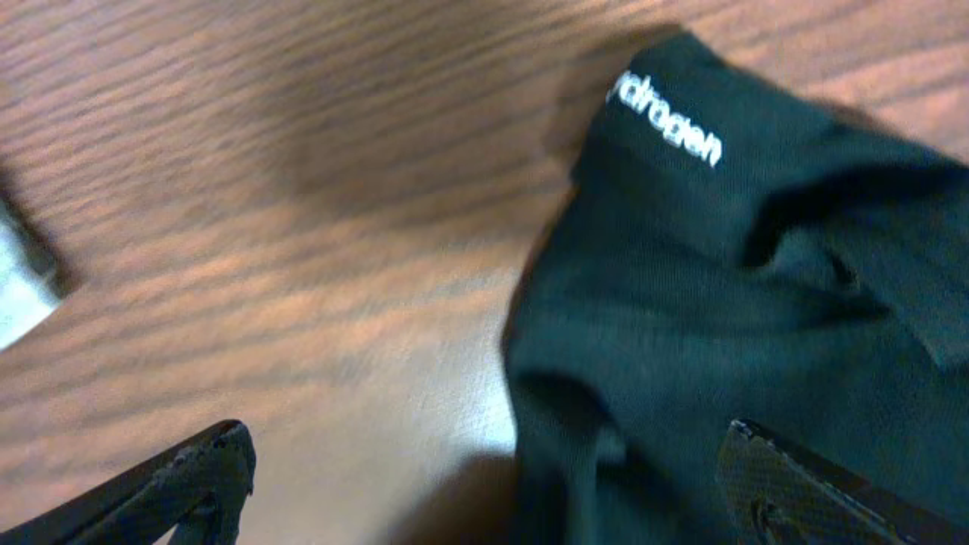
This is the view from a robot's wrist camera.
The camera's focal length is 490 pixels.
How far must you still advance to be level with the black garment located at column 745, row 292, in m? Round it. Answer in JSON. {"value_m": 0.08}
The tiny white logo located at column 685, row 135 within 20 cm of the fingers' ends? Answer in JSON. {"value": true}
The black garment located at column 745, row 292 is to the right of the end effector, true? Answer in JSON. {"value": true}
